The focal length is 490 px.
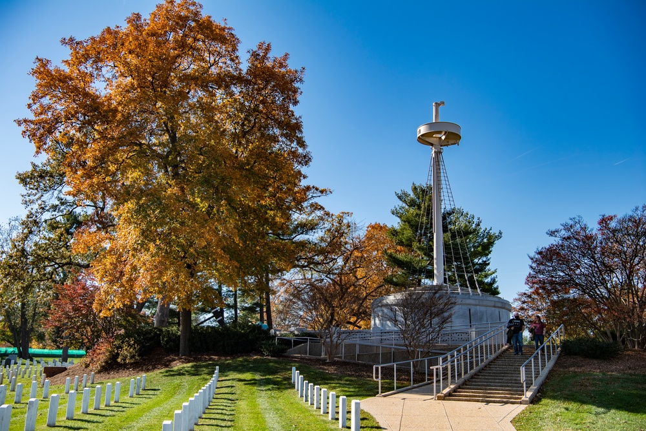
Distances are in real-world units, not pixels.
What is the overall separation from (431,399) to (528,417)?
299 cm

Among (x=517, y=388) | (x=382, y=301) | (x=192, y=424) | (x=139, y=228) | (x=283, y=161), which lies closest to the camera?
(x=192, y=424)

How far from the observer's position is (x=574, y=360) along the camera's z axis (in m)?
17.4

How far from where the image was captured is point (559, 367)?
16672 mm

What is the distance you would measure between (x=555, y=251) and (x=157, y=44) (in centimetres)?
1828

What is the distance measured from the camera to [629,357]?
17.2 meters

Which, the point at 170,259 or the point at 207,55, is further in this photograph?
the point at 207,55

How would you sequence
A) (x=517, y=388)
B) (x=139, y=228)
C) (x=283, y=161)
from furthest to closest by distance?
(x=283, y=161) > (x=139, y=228) > (x=517, y=388)

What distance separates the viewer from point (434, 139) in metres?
29.7

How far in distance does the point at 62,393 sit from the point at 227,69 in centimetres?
1408

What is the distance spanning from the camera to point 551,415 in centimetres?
1112

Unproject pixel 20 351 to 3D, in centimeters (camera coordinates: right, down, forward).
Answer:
(-2793, 1258, 4547)

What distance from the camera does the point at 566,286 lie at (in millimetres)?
20516

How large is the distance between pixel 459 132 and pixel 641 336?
1463cm

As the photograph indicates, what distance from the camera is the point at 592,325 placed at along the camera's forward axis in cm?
2080

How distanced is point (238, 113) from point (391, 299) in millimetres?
11882

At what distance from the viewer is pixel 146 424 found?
10.0 metres

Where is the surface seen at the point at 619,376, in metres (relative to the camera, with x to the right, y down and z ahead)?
(8.71, 4.73, 14.48)

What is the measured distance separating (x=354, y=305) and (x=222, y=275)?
6466 mm

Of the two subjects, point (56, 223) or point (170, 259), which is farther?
point (56, 223)

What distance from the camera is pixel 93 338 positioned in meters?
24.7

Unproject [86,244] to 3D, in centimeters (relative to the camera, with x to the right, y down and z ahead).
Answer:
(-939, 115, 1955)

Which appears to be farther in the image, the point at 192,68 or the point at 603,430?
the point at 192,68
